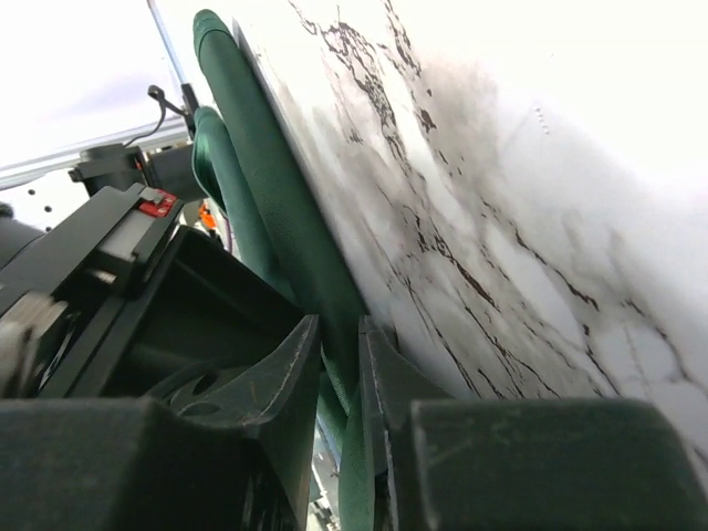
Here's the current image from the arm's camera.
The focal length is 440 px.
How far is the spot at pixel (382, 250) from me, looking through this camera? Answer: The depth is 0.125 meters.
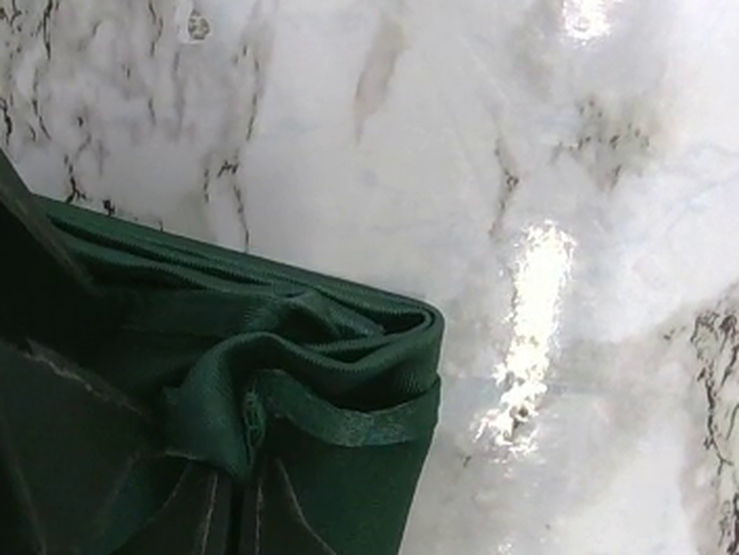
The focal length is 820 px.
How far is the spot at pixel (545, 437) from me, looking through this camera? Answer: The depth is 0.159 meters.
